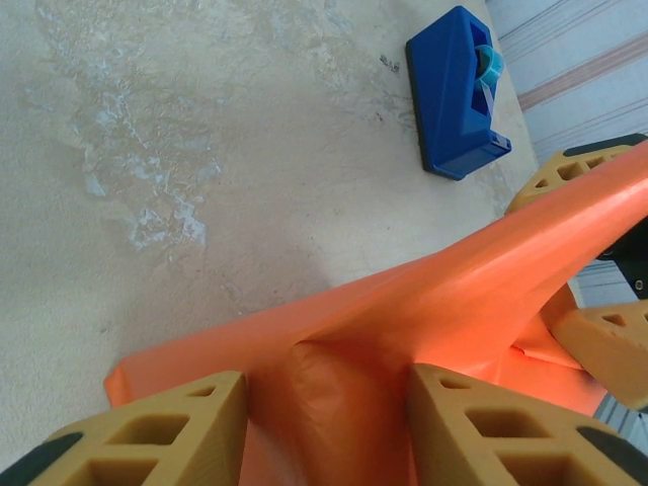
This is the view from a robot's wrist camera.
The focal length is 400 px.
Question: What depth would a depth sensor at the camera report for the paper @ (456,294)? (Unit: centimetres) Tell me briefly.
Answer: 7.9 centimeters or so.

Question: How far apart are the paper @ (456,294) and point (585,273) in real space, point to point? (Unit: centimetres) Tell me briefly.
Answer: Somewhere around 70.1 centimeters.

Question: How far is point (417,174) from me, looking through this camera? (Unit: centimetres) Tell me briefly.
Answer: 38.3 centimeters from the camera.

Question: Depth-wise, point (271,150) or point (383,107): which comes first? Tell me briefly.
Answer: point (271,150)

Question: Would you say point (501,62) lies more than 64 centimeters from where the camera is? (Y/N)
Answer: N

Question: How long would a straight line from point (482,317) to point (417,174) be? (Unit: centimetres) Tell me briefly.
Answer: ~31.2 centimeters

